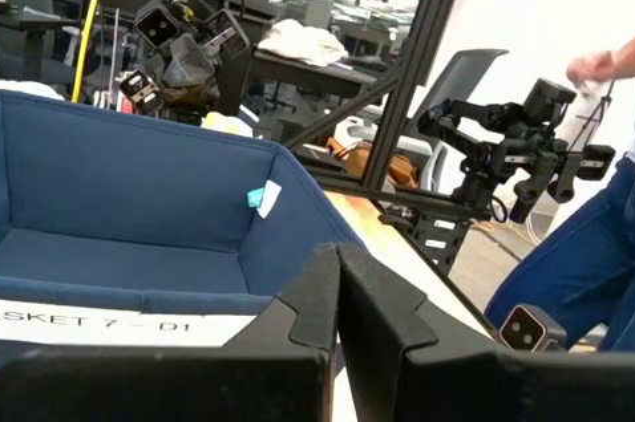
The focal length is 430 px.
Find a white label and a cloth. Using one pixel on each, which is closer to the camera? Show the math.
White label: at (271, 189), depth ≈ 44.6 cm
Cloth: at (306, 44), depth ≈ 182.8 cm
Comparison: 44.6 < 182.8
Closer to the camera: white label
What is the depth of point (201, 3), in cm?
57.0
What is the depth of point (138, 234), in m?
0.469
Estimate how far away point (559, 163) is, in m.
0.736
